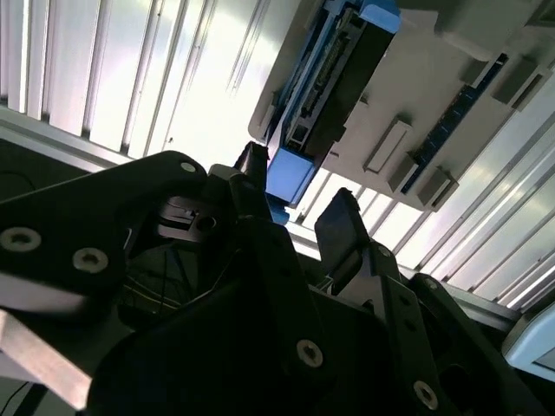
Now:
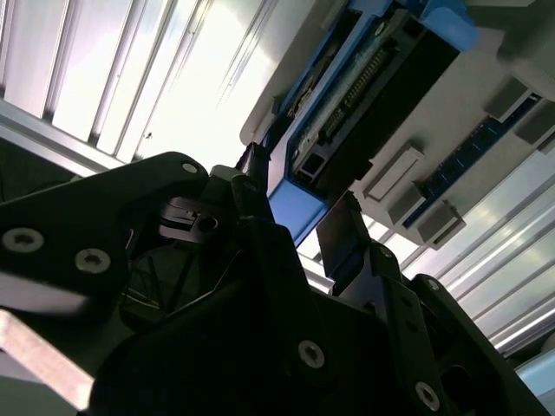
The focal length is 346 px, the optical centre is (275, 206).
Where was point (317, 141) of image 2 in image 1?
[301, 115]
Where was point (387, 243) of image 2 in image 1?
[391, 214]
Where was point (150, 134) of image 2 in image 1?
[171, 139]
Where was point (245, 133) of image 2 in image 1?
[253, 126]
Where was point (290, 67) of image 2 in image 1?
[283, 65]
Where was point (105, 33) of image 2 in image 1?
[126, 58]
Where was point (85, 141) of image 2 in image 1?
[118, 151]
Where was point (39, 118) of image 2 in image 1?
[78, 136]
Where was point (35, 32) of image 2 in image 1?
[71, 65]
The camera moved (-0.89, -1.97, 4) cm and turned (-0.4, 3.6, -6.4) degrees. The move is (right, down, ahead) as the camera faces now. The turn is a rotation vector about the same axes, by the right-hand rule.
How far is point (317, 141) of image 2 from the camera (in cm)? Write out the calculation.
Match in image 1: (301, 115)
Lens distortion: small
Without the rotation = (301, 115) rotated by (0.4, -3.6, 6.4) degrees = (289, 115)
Parallax in x = 289 − 317 = -28 px
Pixels from centre = 289 − 275 = 14 px
Depth = (focal length × move right − pixels from centre × move ahead) / parallax = (346 × (-0.89) − 14 × 4) / (-28) = (-307.94 − 56) / (-28) = -363.94 / (-28) = 13.0 cm
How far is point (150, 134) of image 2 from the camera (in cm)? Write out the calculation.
Match in image 1: (171, 139)
Lens distortion: small
Without the rotation = (171, 139) rotated by (0.4, -3.6, 6.4) degrees = (155, 122)
Parallax in y = 122 − 134 = -12 px
Pixels from centre = 122 − 206 = -84 px
Depth = (focal length × move down − pixels from centre × move ahead) / parallax = (346 × (-1.97) − (-84) × 4) / (-12) = (-681.62 − (-336)) / (-12) = -345.62 / (-12) = 28.8 cm
